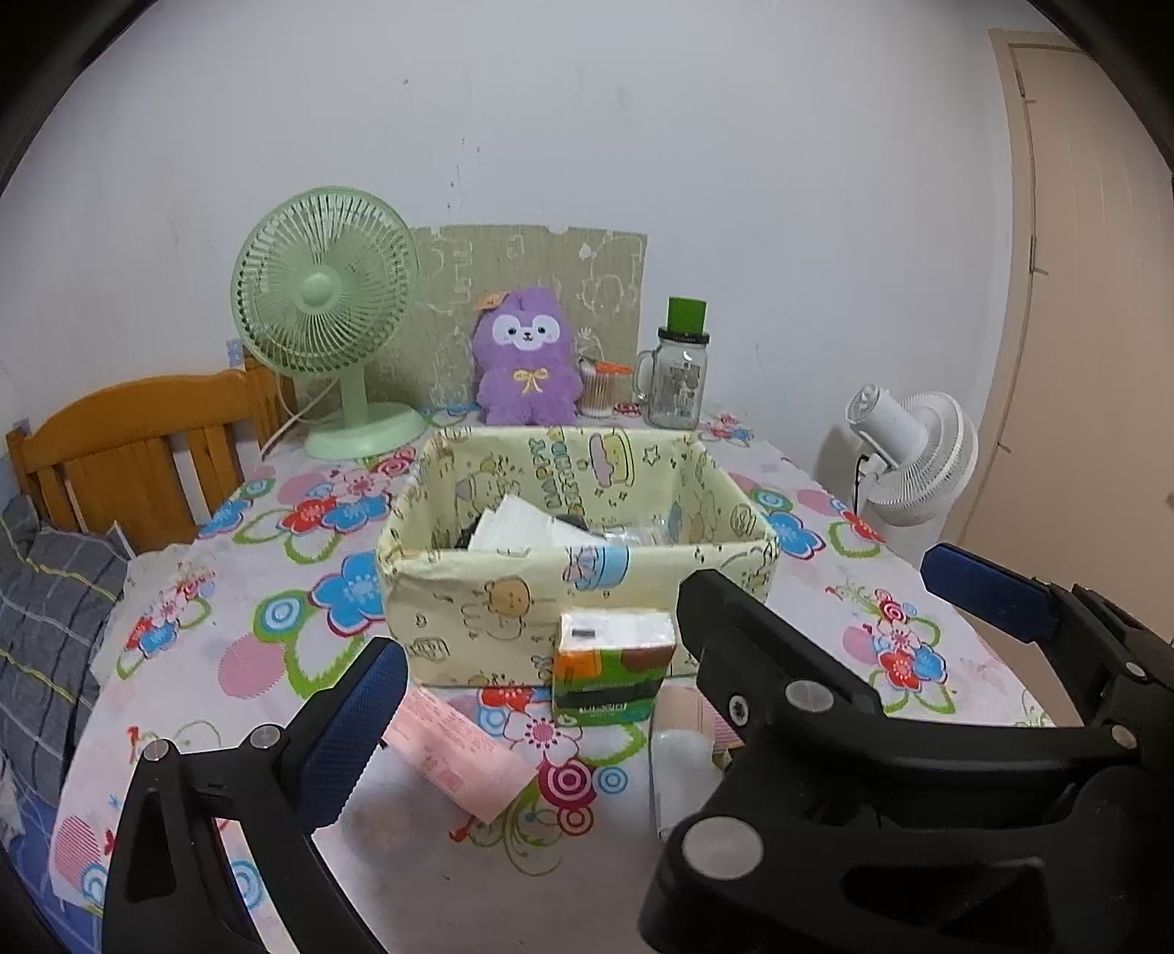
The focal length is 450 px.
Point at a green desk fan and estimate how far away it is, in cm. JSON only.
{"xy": [323, 273], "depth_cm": 34.4}
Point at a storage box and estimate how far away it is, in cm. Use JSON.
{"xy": [470, 617], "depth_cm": 20.3}
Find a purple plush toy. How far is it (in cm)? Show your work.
Pixel: (523, 343)
Endpoints: (478, 363), (573, 353)
Apparent span = √((573 − 478)² + (363 − 353)²) = 96 px
Physical span ≈ 12.8 cm
Distance from the camera = focal length × physical span / apparent span = 450 × 12.8 / 96 = 60.0 cm
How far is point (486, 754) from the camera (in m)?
0.19
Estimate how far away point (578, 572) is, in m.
0.19
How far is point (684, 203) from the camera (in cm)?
57.9
